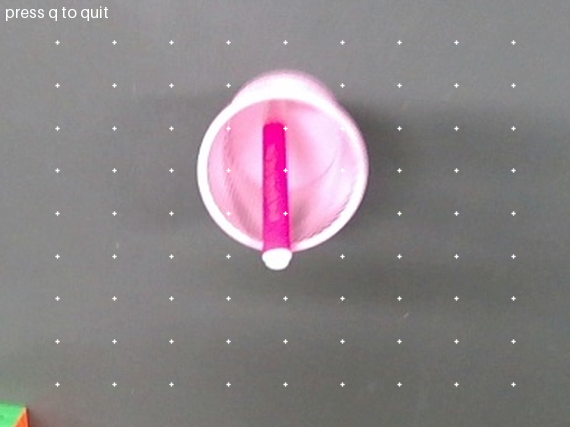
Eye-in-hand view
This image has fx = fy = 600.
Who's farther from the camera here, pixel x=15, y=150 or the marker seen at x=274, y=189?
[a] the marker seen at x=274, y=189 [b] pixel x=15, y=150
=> b
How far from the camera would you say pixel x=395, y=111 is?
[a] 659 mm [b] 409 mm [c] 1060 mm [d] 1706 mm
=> b
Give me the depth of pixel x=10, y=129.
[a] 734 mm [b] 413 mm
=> b
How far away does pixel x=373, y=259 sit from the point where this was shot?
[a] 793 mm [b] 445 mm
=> b
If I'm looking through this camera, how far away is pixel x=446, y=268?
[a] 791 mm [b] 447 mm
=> b
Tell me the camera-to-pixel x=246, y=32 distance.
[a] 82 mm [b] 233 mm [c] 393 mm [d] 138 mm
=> c
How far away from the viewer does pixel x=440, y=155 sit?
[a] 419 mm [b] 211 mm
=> a
